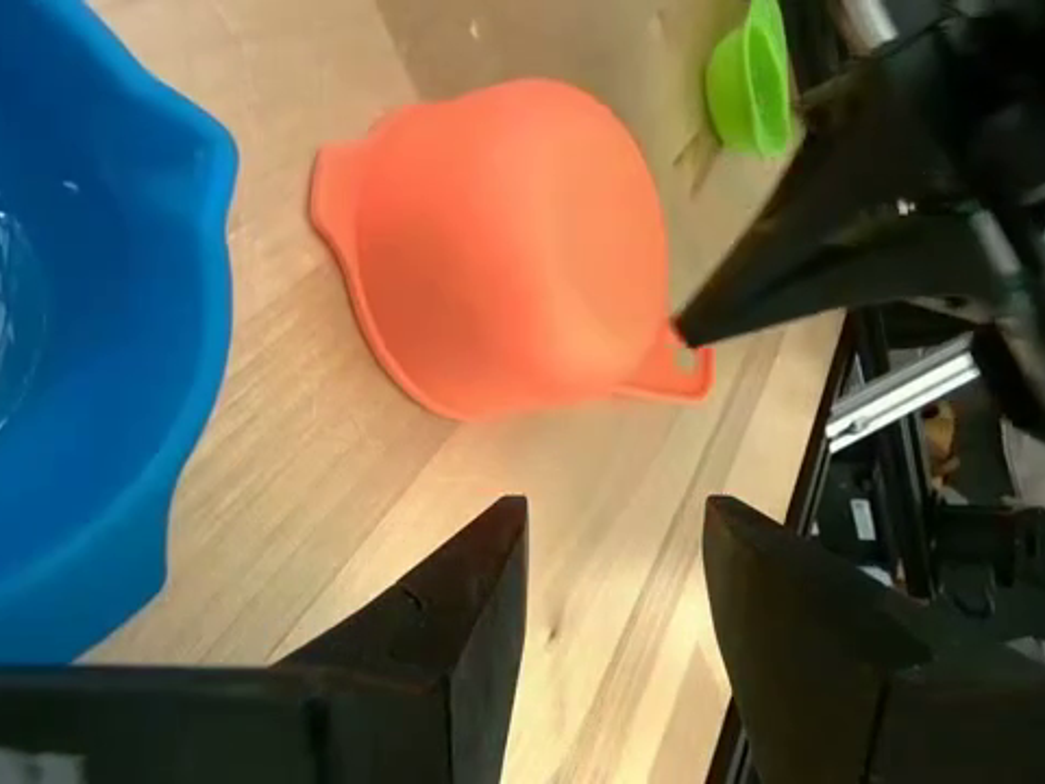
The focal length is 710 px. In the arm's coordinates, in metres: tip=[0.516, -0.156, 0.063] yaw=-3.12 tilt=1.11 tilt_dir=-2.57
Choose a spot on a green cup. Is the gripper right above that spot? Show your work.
Green cup: at (750, 79)
Spot straight below the gripper: (356, 518)
Gap right in the image ≈ 0.159 m
Gap up in the image ≈ 0.167 m
Image right, in the arm's axes = (cos(yaw), sin(yaw)) = (cos(-3.12), sin(-3.12)) = (-1.000, -0.022)
Image up, in the arm's axes = (-sin(yaw), cos(yaw)) = (0.022, -1.000)
Move = gap right · image right + gap up · image up = 0.159 · (-1.000, -0.022) + 0.167 · (0.022, -1.000) = (-0.155, -0.170) m
New position = tip + move = (0.516, -0.156) + (-0.155, -0.170) = (0.361, -0.326) m
Length of the move = √((-0.155)² + (-0.170)²) = 0.230 m
Lined up (within 0.02 m)? 0.230 ≥ 0.02, so no
